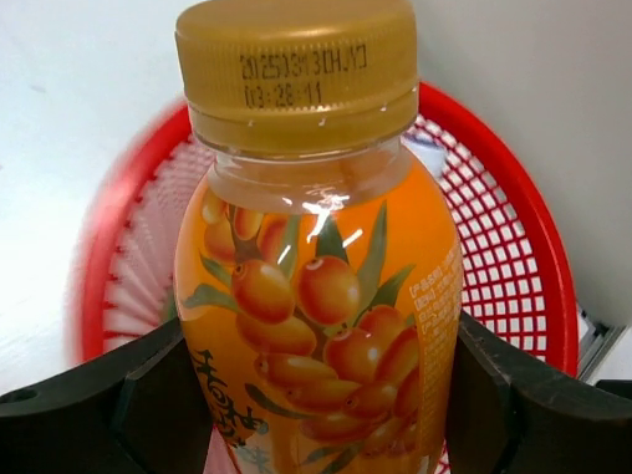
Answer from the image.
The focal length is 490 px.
How far is the held bottle seen at (321, 301) from where the fingertips are?
a: 7 cm
b: 3 cm
a: 7 cm
